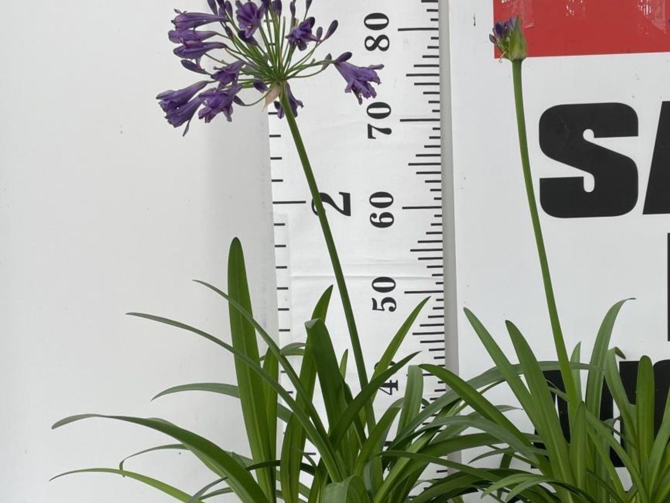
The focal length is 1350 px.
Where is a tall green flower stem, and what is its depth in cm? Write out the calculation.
Position in the image: (539, 236)
Endpoints: (511, 62), (570, 407)
Apparent size = √((570 − 511)² + (407 − 62)²) = 350 px
Actual size ≈ 35.8 cm
Depth = focal length × actual size / apparent size = 1350 × 35.8 / 350 = 138.1 cm
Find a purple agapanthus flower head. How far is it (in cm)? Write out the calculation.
Position in the image: (252, 51)
Endpoints: (182, 63), (380, 68)
Apparent size = √((380 − 182)² + (68 − 63)²) = 198 px
Actual size ≈ 18.3 cm
Depth = focal length × actual size / apparent size = 1350 × 18.3 / 198 = 124.8 cm
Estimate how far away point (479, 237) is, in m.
1.645
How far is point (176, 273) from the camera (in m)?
1.680
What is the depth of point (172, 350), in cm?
169.3
